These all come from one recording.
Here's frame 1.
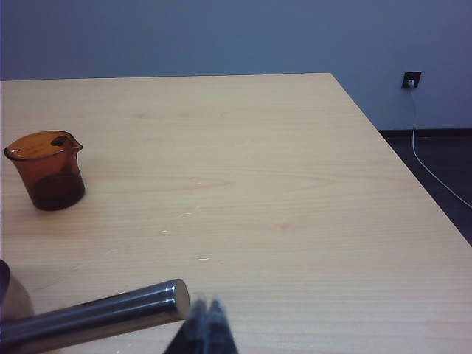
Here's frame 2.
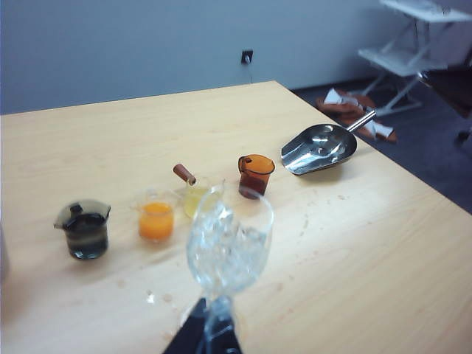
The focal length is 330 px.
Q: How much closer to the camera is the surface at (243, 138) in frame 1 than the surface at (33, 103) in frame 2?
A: 1206 mm.
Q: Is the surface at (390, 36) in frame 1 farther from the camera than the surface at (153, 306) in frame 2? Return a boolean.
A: True
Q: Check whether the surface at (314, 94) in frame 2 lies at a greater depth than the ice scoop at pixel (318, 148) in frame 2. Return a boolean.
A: True
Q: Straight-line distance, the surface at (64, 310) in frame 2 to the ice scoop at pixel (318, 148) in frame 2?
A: 544 mm.
